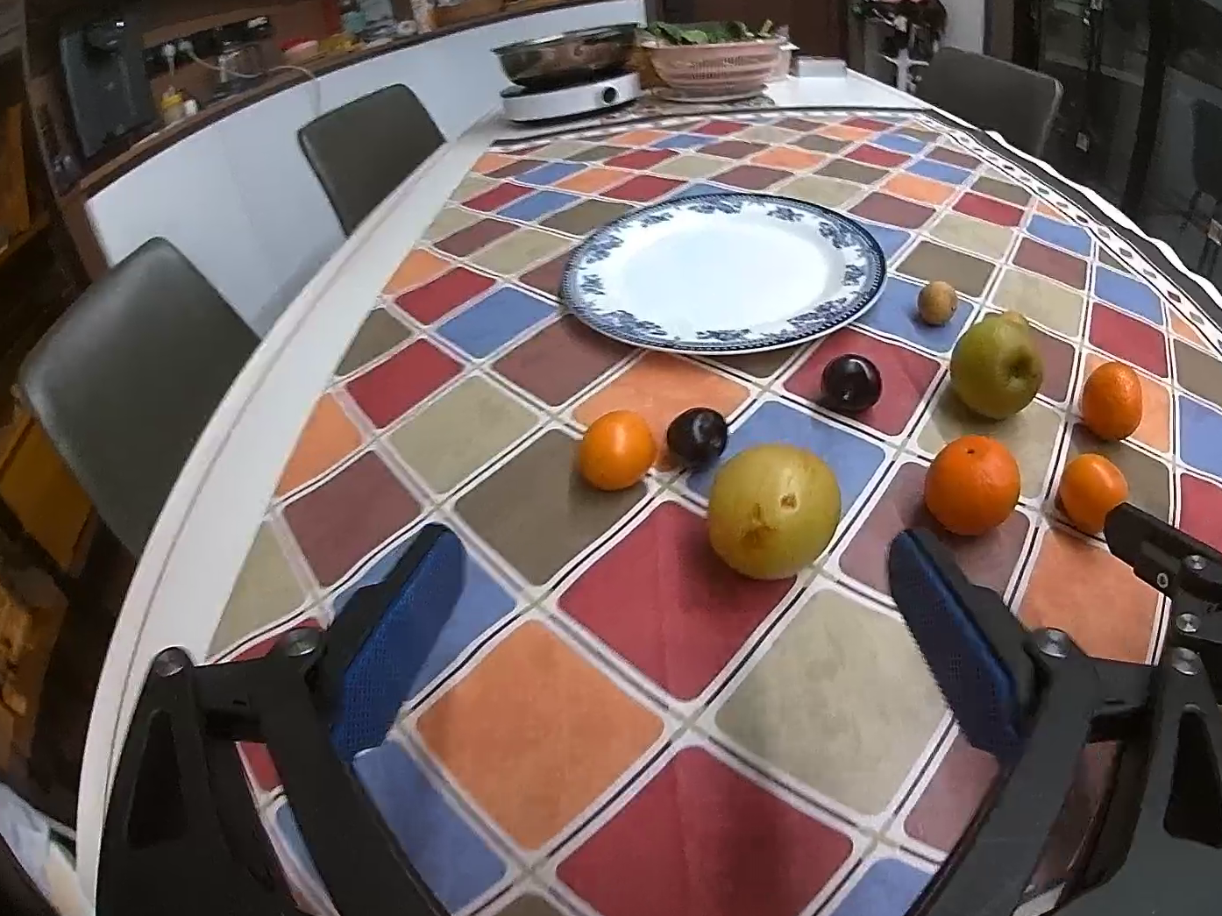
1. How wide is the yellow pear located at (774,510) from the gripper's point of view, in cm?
It measures about 4.6 cm.
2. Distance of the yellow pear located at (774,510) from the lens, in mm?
Close to 166 mm.
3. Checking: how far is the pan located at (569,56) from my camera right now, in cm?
74.2 cm from the camera.
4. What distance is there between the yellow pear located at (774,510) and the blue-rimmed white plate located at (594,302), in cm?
Just about 20.7 cm.
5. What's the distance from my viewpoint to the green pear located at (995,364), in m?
Close to 0.218 m.
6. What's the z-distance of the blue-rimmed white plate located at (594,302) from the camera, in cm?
Looks like 33.3 cm.
